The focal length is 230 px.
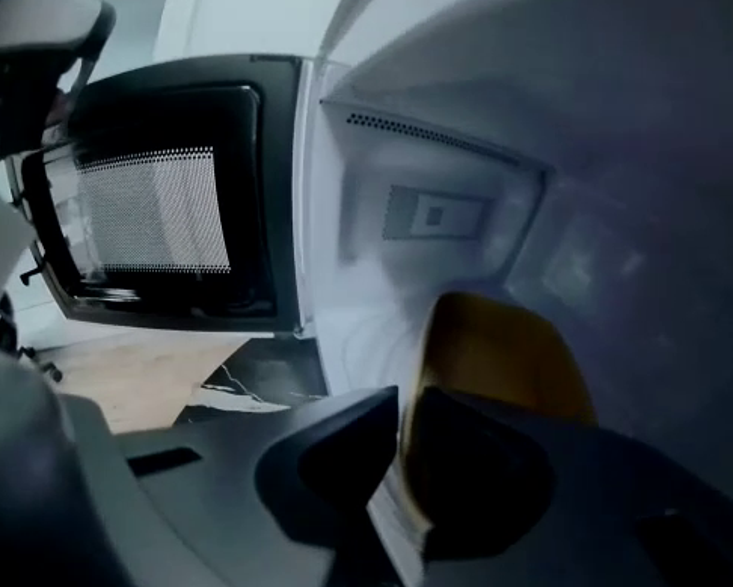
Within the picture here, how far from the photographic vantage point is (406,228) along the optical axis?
0.203 metres

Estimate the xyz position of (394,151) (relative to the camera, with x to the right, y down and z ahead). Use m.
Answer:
(0.017, -0.102, 0.145)

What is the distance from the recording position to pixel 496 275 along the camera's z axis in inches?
10.90

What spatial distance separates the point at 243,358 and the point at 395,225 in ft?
0.681

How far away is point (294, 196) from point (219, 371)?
0.190 m

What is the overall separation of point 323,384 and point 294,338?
2.48 inches

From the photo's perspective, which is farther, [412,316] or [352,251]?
[412,316]

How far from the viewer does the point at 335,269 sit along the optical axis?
20.1 centimetres

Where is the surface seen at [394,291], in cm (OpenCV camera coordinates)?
(2.9, -0.1, 23.9)

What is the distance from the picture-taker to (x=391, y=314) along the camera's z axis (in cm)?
22.9

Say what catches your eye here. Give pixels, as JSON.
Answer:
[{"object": "yellow container", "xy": [510, 340]}]

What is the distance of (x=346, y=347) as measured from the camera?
0.199 meters

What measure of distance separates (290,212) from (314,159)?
45 mm

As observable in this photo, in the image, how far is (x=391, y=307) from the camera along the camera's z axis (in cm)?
23.5

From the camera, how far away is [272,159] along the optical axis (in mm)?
140

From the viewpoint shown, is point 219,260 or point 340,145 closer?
point 340,145

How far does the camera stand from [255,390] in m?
0.210
